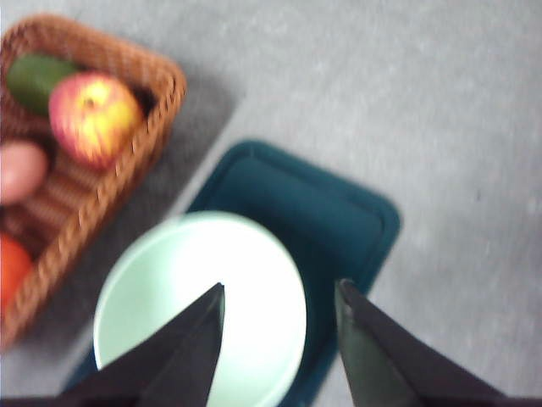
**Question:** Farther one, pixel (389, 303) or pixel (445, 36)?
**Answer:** Pixel (445, 36).

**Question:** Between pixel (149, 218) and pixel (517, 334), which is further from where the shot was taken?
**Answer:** Pixel (149, 218).

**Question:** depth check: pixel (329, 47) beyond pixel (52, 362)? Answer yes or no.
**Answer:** Yes.

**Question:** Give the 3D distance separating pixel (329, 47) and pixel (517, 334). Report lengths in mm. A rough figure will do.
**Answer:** 287 mm.

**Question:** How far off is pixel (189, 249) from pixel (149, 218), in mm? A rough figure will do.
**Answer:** 85 mm.

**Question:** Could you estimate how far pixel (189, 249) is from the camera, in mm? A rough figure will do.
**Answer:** 265 mm.

